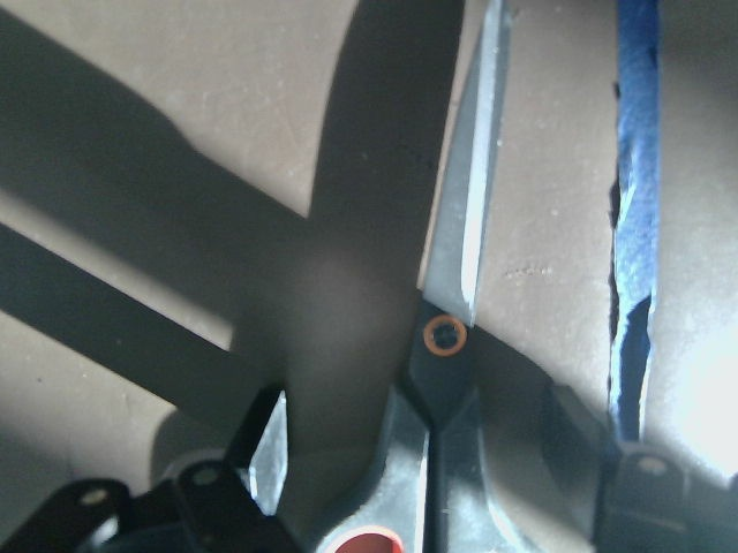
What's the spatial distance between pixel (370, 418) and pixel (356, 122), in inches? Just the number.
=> 3.0
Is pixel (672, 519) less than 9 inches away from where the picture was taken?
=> yes
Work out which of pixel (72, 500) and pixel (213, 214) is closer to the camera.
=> pixel (72, 500)
